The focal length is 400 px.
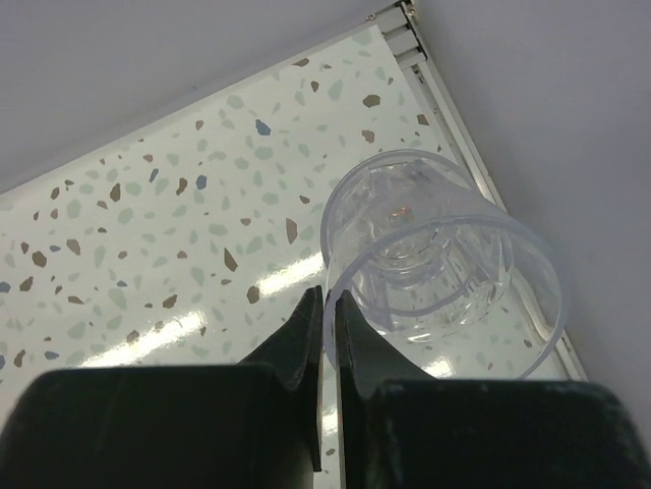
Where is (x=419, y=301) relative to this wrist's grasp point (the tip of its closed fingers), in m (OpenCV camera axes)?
(0.043, 0.006, 0.045)

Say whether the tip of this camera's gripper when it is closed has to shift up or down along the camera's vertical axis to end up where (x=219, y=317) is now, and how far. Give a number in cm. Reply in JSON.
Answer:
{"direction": "down", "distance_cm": 5.4}

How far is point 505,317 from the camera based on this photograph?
431 millimetres

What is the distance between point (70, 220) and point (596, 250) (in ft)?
1.755

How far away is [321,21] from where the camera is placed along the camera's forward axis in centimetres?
42.5

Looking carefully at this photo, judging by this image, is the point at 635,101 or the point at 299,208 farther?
the point at 299,208

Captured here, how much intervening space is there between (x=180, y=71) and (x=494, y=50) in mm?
306

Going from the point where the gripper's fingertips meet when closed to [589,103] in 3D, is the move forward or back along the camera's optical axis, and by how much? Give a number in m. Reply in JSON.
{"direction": "forward", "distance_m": 0.145}

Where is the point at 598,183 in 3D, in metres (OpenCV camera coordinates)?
(0.215, -0.054, 0.321)

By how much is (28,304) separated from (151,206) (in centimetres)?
17.2

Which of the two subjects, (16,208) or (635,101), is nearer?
(635,101)

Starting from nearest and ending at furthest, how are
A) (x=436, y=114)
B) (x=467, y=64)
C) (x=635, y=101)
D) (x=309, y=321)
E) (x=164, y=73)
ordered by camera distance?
(x=309, y=321) < (x=635, y=101) < (x=164, y=73) < (x=467, y=64) < (x=436, y=114)

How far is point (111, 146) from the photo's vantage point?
1.445 ft

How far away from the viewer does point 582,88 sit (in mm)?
295

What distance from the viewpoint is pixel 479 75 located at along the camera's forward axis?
0.414 metres

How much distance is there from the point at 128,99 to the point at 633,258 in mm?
483

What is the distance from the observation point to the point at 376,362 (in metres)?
0.081

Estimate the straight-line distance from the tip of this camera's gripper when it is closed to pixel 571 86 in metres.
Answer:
0.280

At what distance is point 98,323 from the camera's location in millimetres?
433

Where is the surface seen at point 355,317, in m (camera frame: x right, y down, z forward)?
(0.006, 0.019, 0.112)

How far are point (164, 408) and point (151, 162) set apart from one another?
462 mm

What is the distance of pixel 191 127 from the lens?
44.1cm

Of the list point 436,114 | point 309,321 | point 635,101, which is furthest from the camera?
point 436,114

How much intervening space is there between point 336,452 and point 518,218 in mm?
333

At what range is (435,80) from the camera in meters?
0.464

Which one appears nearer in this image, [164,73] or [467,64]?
[164,73]

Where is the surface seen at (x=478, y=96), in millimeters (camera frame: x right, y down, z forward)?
(158, -168, 432)
